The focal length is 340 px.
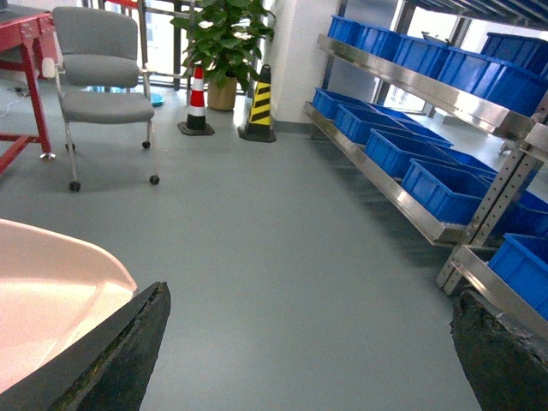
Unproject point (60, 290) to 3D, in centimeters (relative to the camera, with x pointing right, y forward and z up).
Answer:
(-15.0, 23.2, -5.3)

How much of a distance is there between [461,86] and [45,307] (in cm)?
179.2

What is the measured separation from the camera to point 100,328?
0.250 ft

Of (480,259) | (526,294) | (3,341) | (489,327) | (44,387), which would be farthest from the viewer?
(480,259)

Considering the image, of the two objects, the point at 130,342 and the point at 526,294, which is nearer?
the point at 130,342

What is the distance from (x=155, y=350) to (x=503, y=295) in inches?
62.83

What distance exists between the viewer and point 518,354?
0.074 metres

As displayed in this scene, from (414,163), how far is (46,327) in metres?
1.929

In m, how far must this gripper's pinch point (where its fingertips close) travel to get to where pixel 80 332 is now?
0.183

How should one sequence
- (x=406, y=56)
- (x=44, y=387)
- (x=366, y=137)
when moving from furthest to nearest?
(x=366, y=137), (x=406, y=56), (x=44, y=387)

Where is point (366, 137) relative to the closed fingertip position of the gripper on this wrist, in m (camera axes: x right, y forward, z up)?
(0.615, 2.383, 0.574)

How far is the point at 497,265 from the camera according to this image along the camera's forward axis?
55.61 inches

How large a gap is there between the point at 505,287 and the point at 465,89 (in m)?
0.884

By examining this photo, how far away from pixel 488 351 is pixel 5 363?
245 mm

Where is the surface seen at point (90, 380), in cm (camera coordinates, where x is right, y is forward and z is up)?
(-3.6, 6.4, -3.2)

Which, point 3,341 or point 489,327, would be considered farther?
point 3,341

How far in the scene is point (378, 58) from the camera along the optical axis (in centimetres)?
215.2

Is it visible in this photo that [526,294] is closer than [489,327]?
No

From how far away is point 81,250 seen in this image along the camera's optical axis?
23.1 cm

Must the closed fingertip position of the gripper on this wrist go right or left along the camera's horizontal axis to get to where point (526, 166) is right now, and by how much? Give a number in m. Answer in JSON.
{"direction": "right", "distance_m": 1.010}

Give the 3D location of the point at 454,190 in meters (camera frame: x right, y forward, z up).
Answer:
(1.092, 2.152, 0.144)

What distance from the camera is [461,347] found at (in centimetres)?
9.2

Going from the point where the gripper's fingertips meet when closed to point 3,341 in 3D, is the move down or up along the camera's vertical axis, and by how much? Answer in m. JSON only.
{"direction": "down", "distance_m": 0.054}

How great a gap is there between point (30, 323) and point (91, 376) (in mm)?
197

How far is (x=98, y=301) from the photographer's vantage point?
23.2cm

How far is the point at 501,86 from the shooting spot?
4.613 ft

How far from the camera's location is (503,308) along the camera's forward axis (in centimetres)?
135.6
